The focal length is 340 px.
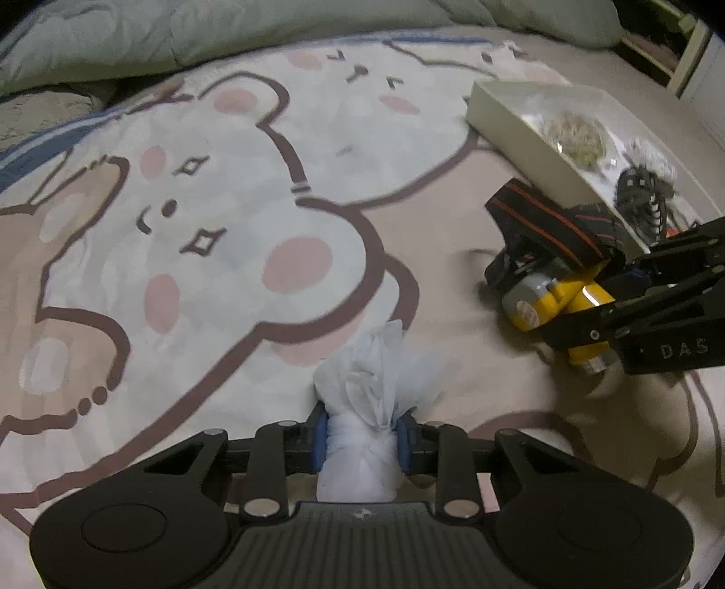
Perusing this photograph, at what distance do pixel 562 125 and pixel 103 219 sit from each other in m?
0.463

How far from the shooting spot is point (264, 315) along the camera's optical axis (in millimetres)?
191

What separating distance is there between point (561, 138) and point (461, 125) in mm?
107

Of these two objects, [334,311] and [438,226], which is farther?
[438,226]

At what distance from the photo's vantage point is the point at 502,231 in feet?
0.570

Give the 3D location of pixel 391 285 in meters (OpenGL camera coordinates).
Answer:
(0.018, 0.028, -0.203)

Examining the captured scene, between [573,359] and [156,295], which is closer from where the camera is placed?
[573,359]

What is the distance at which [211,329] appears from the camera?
18.8cm

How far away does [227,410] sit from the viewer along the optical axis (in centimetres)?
16.6

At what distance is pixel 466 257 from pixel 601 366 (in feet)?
0.370

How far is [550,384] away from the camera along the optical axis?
0.590 ft

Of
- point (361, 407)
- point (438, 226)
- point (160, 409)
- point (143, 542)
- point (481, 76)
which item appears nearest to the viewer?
point (143, 542)

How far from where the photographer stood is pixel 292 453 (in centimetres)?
10.3

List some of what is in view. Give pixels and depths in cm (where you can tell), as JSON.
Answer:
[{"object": "white box", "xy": [512, 122], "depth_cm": 23.7}, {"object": "grey-green duvet", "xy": [226, 32]}, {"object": "bear-print bedsheet", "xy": [204, 226], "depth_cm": 22.2}]

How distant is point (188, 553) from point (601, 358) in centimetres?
20.4

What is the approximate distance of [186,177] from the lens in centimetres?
24.5

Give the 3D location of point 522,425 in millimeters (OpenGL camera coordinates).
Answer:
(89, -52, -168)

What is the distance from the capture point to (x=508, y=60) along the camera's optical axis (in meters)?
0.379
